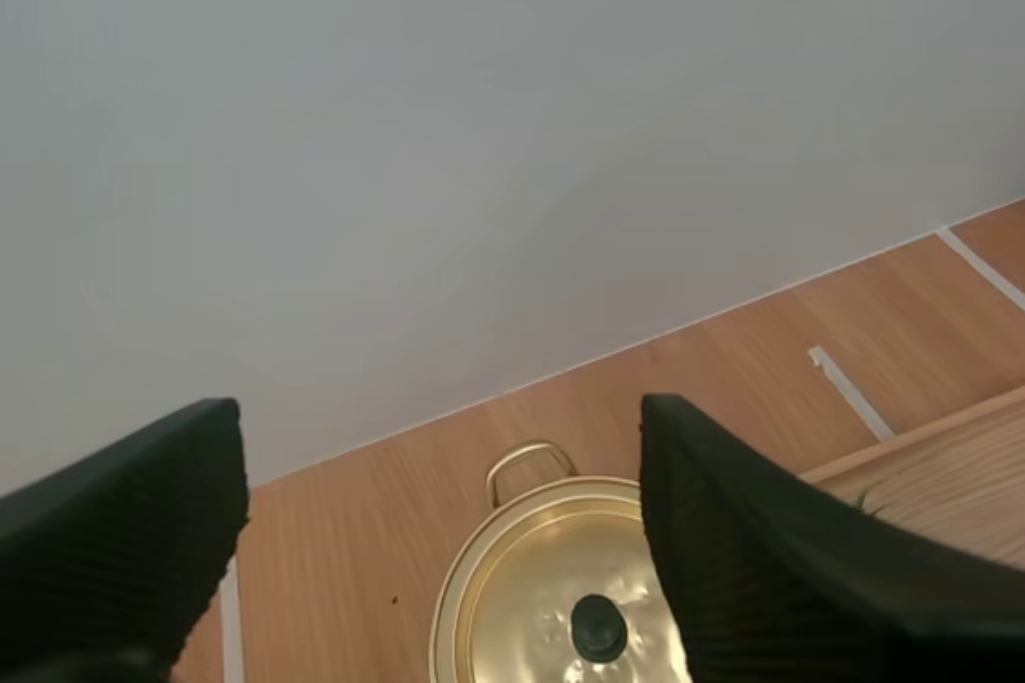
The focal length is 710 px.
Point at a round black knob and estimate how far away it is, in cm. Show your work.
Location: (598, 623)
Edges: (571, 628), (626, 628)
Span in pixels = 626 - 571 = 55 px
Actual span: about 2.6 cm
Depth = focal length * actual span / span in pixels = 710 * 2.6 / 55 = 33.6 cm
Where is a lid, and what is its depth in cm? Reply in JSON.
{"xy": [549, 600], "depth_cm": 36.9}
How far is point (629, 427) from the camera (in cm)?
51.5
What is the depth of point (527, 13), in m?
0.320
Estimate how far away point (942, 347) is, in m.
0.521
